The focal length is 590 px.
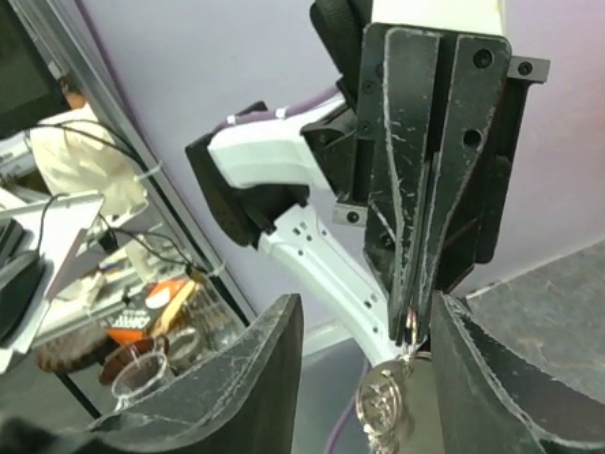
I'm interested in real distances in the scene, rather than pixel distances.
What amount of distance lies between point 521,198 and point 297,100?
14.34 inches

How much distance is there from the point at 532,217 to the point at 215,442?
874mm

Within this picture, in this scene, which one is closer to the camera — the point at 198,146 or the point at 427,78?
the point at 427,78

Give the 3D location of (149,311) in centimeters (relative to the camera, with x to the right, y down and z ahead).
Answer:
(-28.9, 16.3, 116.9)

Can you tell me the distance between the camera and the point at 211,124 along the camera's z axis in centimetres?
80.8

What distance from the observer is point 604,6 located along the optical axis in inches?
28.71

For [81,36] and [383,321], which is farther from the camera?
[81,36]

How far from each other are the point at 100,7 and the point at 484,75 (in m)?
0.643

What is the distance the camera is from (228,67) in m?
0.775

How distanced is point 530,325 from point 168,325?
2.106 ft

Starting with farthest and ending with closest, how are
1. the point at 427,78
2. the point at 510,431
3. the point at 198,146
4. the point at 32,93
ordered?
1. the point at 32,93
2. the point at 198,146
3. the point at 427,78
4. the point at 510,431

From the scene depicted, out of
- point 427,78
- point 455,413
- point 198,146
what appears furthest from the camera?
point 198,146

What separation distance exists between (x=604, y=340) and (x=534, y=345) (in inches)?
3.25

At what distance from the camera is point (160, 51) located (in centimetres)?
76.8

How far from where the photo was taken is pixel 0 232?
2.270 feet

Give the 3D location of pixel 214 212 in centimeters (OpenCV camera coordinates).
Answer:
(-8.8, -1.5, 62.6)

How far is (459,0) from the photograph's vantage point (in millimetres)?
240

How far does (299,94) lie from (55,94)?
298 millimetres

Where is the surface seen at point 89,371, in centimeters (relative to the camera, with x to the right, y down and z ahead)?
(-60.0, 41.3, 174.7)

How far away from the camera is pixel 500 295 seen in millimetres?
820

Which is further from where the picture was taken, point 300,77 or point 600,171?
point 600,171

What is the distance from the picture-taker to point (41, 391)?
117.91 inches

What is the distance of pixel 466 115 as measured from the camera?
8.88 inches
